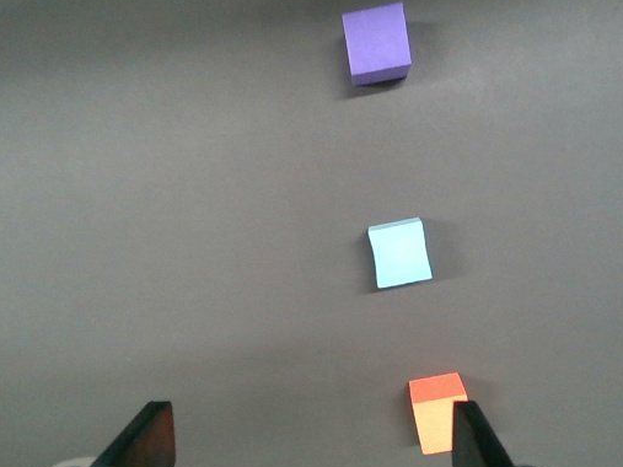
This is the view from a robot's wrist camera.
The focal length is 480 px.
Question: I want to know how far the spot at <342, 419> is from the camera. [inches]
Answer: Around 23.1 inches.

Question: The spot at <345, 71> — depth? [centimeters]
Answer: Around 54.2 centimeters.

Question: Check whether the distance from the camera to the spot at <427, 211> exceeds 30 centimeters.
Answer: Yes.

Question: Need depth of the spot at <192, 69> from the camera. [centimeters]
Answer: Around 56.5 centimeters.

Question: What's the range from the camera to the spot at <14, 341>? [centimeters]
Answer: Around 63.6 centimeters.

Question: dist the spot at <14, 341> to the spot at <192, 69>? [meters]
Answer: Around 0.424 meters.

